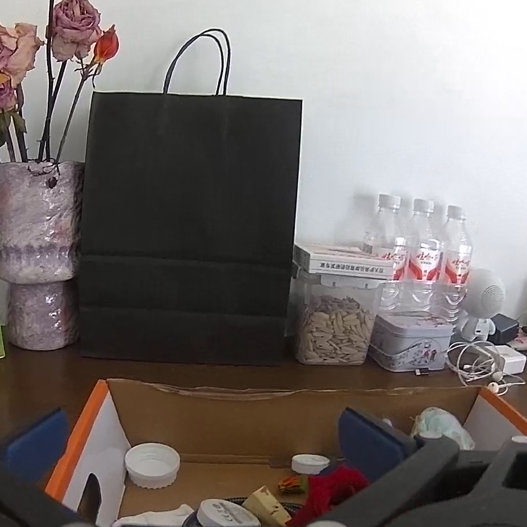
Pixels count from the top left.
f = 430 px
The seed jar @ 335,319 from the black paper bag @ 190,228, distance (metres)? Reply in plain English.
The distance from the seed jar @ 335,319 to the black paper bag @ 190,228 is 0.208 m.

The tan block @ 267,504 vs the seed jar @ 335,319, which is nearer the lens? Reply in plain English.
When the tan block @ 267,504 and the seed jar @ 335,319 are compared by distance to the camera, the closer is the tan block.

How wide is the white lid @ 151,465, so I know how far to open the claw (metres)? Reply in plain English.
For the white lid @ 151,465, the width is 0.040 m.

